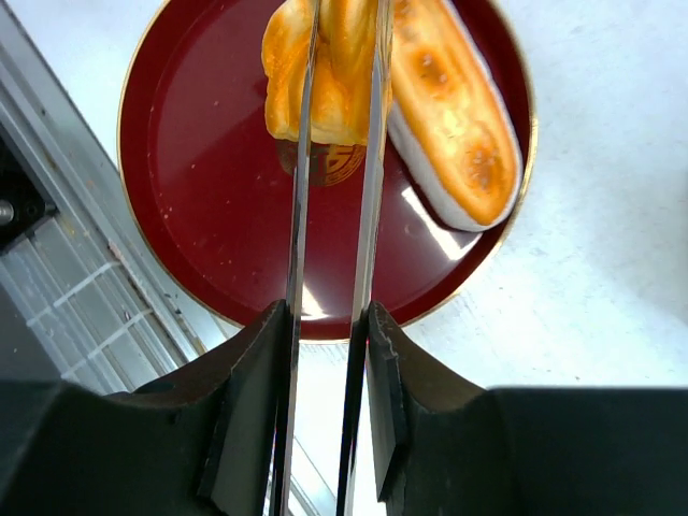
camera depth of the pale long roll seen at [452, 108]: 26.8 cm
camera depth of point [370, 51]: 15.7 cm
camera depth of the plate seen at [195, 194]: 33.2 cm
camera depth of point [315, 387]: 33.1 cm
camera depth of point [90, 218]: 35.4 cm
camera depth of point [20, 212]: 34.7 cm
